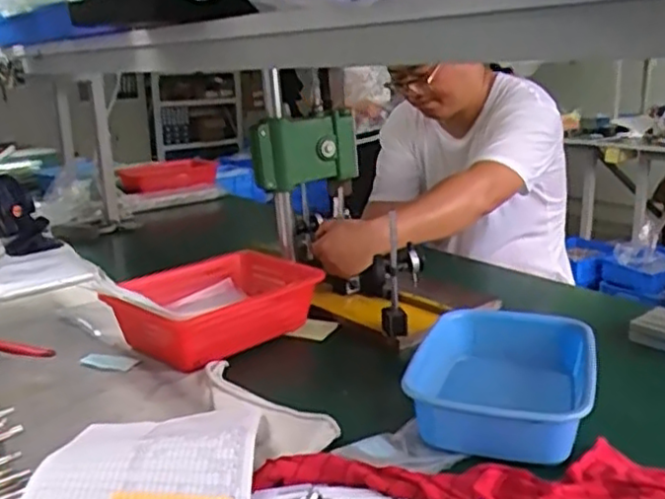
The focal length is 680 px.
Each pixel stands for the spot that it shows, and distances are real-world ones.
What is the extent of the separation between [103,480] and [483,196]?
804 mm

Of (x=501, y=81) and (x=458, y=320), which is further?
(x=501, y=81)

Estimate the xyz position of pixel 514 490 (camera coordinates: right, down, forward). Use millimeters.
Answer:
(179, 237, 664)

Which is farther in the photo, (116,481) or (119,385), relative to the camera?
(119,385)

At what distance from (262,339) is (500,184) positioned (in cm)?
51.0

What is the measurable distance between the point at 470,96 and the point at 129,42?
3.233 ft

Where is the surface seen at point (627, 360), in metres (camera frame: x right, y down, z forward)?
(0.443, 0.167, 1.017)

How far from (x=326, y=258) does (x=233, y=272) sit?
16.3 cm

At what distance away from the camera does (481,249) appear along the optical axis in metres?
1.484

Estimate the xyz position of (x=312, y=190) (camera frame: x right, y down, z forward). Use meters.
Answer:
(-0.037, -0.107, 1.236)

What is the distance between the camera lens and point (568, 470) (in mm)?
694

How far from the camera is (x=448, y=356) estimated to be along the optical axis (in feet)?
3.050

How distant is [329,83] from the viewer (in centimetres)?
118.4

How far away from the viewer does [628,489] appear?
651 mm

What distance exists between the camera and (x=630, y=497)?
63.8 centimetres

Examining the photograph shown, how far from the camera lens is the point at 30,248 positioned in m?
1.569

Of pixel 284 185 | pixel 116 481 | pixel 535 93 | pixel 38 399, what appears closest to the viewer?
pixel 116 481

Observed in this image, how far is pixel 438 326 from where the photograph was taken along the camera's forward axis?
3.055ft

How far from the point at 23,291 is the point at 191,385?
20.85 inches

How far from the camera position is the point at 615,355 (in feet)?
3.378

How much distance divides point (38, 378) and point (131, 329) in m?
0.134

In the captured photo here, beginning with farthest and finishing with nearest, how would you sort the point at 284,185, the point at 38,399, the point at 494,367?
1. the point at 284,185
2. the point at 494,367
3. the point at 38,399

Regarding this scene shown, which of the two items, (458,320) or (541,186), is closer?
(458,320)
